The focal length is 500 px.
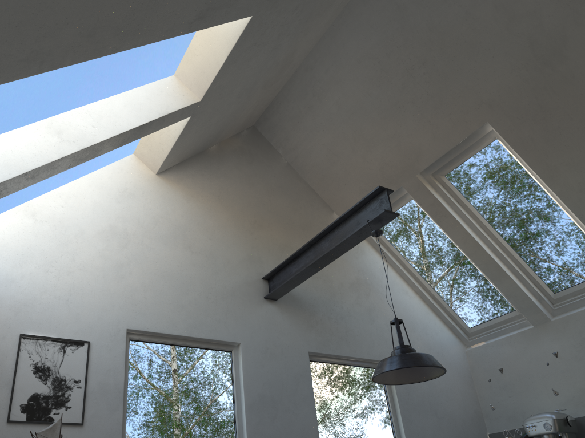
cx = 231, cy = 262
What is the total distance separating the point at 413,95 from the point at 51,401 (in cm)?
383

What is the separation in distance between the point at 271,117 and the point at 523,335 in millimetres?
3372

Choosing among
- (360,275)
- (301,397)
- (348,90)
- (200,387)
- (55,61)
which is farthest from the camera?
(360,275)

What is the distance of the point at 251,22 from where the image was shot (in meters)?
3.25

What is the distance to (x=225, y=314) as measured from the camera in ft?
14.0

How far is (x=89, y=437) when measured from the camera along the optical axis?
3.32 metres

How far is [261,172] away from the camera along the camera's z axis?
17.2ft

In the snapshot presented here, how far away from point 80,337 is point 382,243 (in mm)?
3495

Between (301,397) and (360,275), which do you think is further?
(360,275)

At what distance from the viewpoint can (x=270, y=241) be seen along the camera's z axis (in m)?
4.88

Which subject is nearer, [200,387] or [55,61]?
[55,61]

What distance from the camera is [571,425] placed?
423 centimetres

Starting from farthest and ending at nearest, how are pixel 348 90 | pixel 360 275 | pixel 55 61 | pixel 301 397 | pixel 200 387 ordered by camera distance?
pixel 360 275 > pixel 348 90 > pixel 301 397 > pixel 200 387 > pixel 55 61

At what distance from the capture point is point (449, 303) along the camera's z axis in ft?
18.1

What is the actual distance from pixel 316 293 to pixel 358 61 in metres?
2.17

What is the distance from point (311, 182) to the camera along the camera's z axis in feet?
18.0

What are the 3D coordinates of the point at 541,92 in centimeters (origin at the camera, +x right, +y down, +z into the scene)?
(238, -129, 381)

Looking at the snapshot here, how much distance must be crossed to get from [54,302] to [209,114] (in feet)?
6.50

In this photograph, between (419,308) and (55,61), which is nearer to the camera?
(55,61)

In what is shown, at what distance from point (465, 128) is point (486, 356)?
8.11 ft

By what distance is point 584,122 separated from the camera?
3.76m

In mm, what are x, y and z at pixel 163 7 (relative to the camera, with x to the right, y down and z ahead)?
(-313, -1226, 2404)

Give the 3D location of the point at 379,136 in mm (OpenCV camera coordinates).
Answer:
(1423, -1197, 4754)
